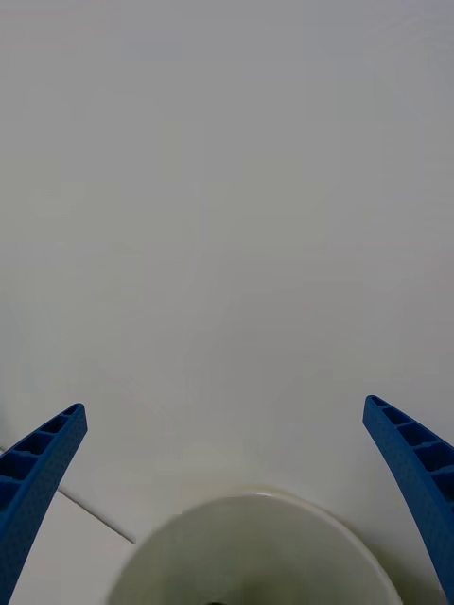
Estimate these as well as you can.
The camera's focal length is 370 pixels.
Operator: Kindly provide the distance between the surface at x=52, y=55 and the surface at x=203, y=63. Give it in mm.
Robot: Around 160 mm, point to point.
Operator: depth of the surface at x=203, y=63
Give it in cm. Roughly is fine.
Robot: Looks like 25 cm.
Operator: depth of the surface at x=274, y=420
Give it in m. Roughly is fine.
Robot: Looks like 0.30 m.
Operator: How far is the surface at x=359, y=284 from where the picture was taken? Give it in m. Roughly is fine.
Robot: It's roughly 0.24 m from the lens.
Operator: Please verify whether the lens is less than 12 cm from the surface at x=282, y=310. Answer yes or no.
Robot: No.
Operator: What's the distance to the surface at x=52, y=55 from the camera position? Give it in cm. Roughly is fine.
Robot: 32 cm.
